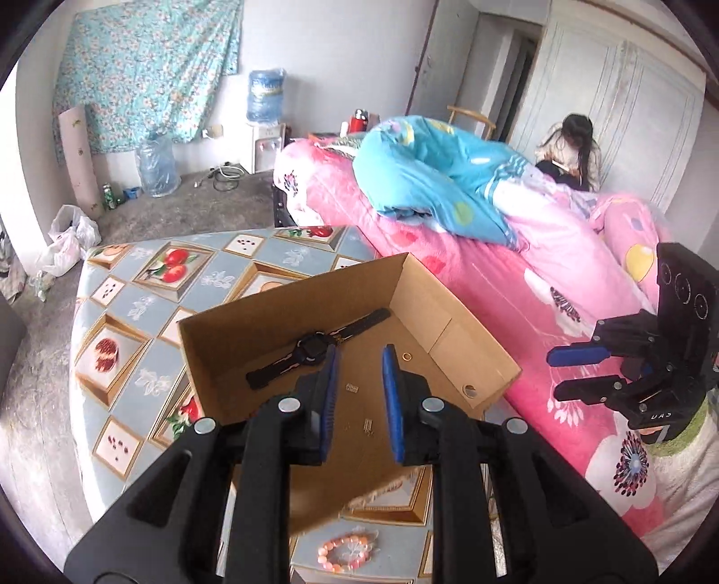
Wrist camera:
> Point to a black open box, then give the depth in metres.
There isn't a black open box in this view.
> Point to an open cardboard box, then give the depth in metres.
(287, 310), 0.31 m
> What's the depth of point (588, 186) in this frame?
It's 1.18 m away.
